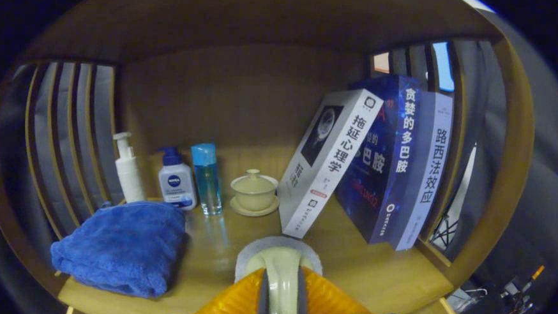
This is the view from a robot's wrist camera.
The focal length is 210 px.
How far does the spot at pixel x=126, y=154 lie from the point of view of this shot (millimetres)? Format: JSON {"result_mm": 309}
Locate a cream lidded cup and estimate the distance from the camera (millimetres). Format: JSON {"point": [253, 190], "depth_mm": 323}
